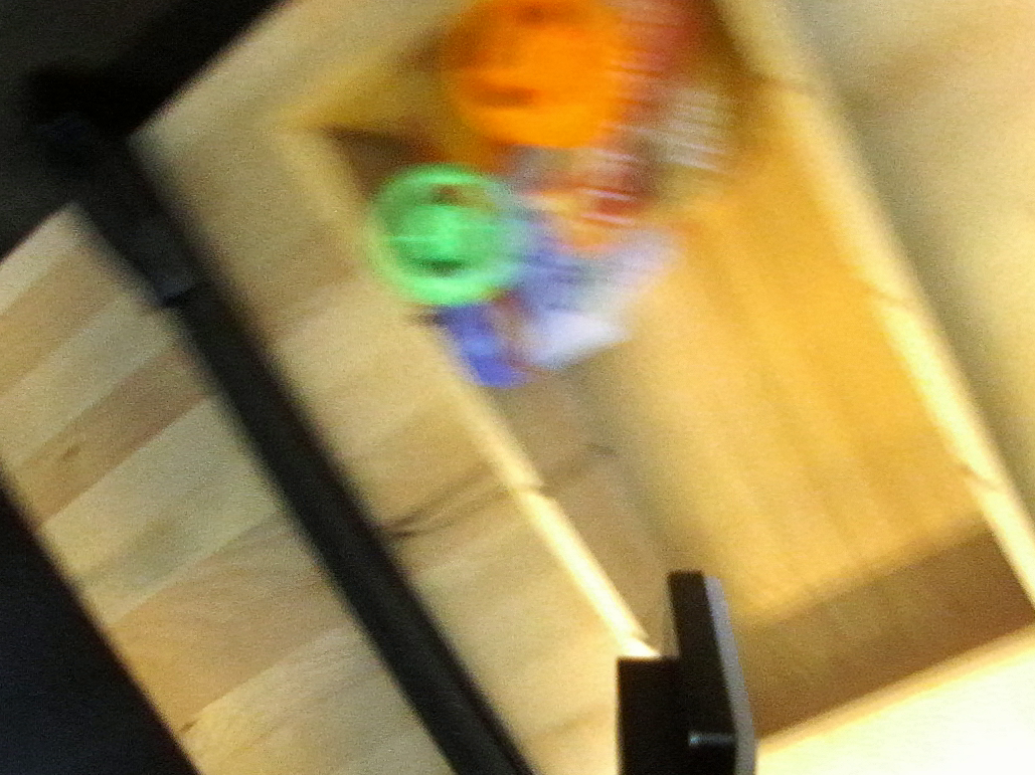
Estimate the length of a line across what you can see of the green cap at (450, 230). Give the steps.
Real size ≈ 3.1 cm
Endpoints: (450, 164), (450, 306)
Size in the image = 306 - 164 = 142 px
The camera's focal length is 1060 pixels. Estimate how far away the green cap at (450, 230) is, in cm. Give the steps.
Depth = focal length × real size / size in the image = 1060 × 3.1 / 142 = 23.1 cm
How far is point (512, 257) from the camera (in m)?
0.248
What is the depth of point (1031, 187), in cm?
34.0
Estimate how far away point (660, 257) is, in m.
0.371
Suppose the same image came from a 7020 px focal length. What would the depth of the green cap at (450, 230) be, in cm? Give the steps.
Depth = focal length × real size / size in the image = 7020 × 3.1 / 142 = 153.3 cm
